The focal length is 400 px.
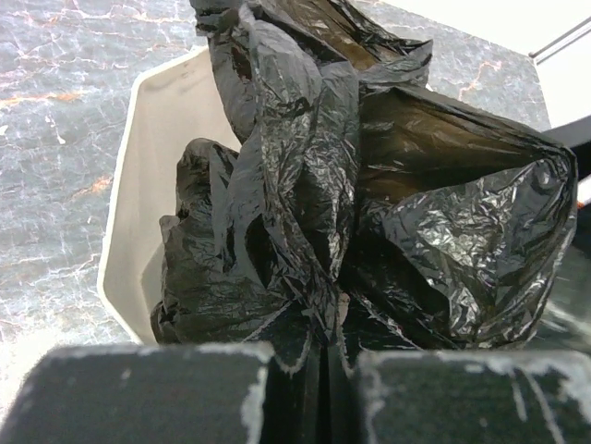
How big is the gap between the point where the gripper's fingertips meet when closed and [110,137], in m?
0.373

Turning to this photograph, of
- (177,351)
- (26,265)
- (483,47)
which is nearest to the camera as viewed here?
(177,351)

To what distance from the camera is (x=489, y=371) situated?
1.23 inches

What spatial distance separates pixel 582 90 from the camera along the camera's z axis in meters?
0.782

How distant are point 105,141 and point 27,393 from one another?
1.479 feet

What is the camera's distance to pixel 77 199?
41.2 cm

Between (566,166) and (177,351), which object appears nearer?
(177,351)

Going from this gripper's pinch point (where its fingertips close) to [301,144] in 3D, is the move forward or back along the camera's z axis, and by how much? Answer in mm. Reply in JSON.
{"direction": "back", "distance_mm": 37}

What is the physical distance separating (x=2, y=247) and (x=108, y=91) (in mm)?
188

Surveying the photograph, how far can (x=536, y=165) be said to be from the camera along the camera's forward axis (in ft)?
0.422

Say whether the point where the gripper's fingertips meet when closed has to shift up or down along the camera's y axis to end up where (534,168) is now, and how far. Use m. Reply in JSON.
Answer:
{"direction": "up", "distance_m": 0.037}

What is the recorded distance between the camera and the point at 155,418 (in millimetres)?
31

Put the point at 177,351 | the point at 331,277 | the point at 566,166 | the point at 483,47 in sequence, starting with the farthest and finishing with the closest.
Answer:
the point at 483,47 > the point at 566,166 > the point at 331,277 > the point at 177,351

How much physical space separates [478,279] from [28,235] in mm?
404

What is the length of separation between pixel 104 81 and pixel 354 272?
16.67 inches

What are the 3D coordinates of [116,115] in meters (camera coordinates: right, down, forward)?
(-0.191, -0.115, 0.447)

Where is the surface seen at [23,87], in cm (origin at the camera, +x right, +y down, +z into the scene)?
(-26.7, -13.3, 41.8)

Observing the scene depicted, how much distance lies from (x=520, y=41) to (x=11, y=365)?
0.999 metres

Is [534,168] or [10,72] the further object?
[10,72]

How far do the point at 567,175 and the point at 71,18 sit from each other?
1.673 ft

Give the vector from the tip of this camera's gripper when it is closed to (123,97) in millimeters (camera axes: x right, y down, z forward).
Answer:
(-199, -155, 305)

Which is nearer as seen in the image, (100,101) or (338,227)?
(338,227)

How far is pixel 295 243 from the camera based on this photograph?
4.18 inches

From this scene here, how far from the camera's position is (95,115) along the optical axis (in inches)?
17.27

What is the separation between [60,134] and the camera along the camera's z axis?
0.421m

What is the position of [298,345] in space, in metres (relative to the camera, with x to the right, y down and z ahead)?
(0.001, 0.024, 0.077)

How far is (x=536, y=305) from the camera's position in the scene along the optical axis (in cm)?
11.3
